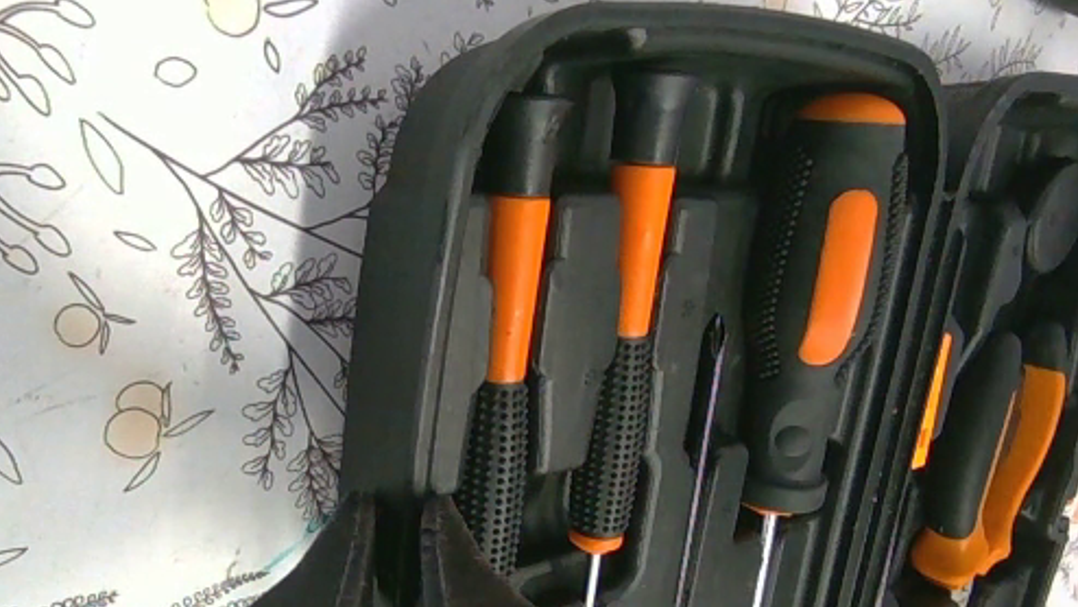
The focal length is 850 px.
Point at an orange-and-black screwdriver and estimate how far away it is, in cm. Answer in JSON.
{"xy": [651, 108], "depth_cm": 14.8}
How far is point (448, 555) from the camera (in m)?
0.110
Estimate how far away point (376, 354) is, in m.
0.141
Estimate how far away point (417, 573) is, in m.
0.133
